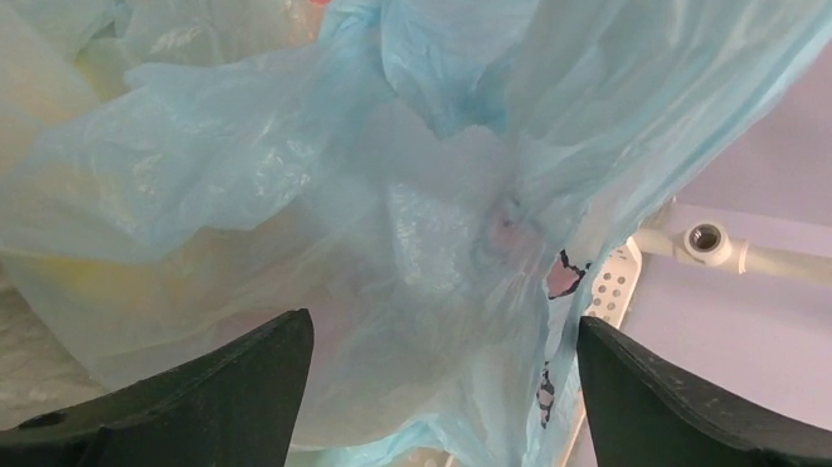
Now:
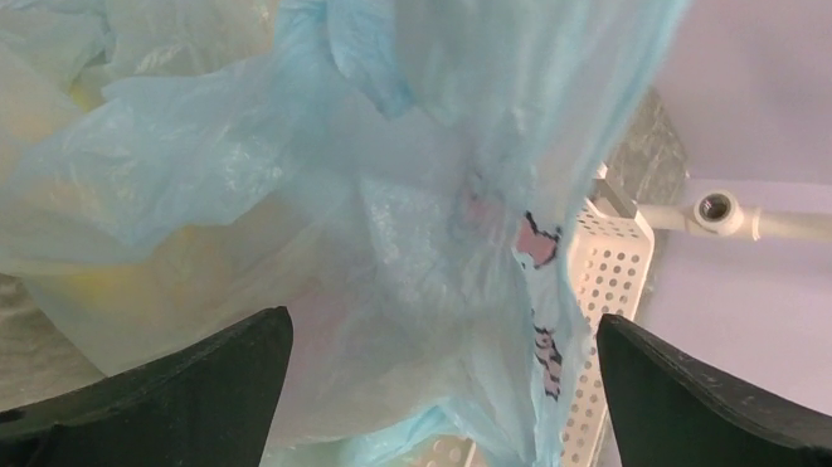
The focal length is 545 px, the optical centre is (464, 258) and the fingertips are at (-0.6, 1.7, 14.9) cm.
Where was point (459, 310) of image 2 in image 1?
[474, 335]
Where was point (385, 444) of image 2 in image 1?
[365, 455]
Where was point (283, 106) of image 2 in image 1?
[324, 112]
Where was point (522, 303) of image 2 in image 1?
[539, 335]
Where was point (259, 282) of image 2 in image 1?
[266, 288]
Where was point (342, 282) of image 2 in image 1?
[353, 295]
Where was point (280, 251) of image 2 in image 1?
[291, 258]
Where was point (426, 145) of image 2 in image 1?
[461, 165]
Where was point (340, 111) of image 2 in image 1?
[373, 121]
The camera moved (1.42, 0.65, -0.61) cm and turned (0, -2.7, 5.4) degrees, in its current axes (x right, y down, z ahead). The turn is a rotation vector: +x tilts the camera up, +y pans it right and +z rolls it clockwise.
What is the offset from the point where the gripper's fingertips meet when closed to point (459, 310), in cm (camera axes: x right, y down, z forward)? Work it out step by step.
Match in image 1: (474, 335)
Lens distortion: small
Without the rotation = (474, 335) rotated by (0, 2.7, -5.4) degrees = (507, 333)
Parallax in x = 507 - 459 = 48 px
Pixels from centre = 507 - 464 = 43 px
Depth = (focal length · move right - pixels from centre · move ahead) / parallax = (545 · 1.42 - 43 · (-0.61)) / 48 = (773.9 - (-26.23)) / 48 = 800.13 / 48 = 16.7 cm
Right of the camera = (x - centre x) · depth / focal length = (459 - 464) · 16.7 / 545 = -0.2 cm
Down from the camera = (y - centre y) · depth / focal length = (310 - 258) · 16.7 / 545 = 1.6 cm
From the fingertips = (right, down, depth) - fingertips = (-0.2, 1.6, 16.7) - (-0.6, 1.7, 14.9) = (0.4, -0.1, 1.8) cm
Would the fingertips close on that exact spot? maybe
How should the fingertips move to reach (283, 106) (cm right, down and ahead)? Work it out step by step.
Match in image 1: (324, 112)
Lens distortion: small
Without the rotation = (324, 112) rotated by (0, 2.7, -5.4) degrees = (338, 126)
Parallax in x = 338 - 283 = 55 px
Pixels from centre = 338 - 464 = -126 px
Depth = (focal length · move right - pixels from centre · move ahead) / parallax = (545 · 1.42 - (-126) · (-0.61)) / 55 = (773.9 - 76.86) / 55 = 697.04 / 55 = 12.7 cm
Right of the camera = (x - centre x) · depth / focal length = (283 - 464) · 12.7 / 545 = -4.2 cm
Down from the camera = (y - centre y) · depth / focal length = (106 - 258) · 12.7 / 545 = -3.5 cm
From the fingertips = (right, down, depth) - fingertips = (-4.2, -3.5, 12.7) - (-0.6, 1.7, 14.9) = (-3.6, -5.2, -2.2) cm
Would the fingertips close on that exact spot? no
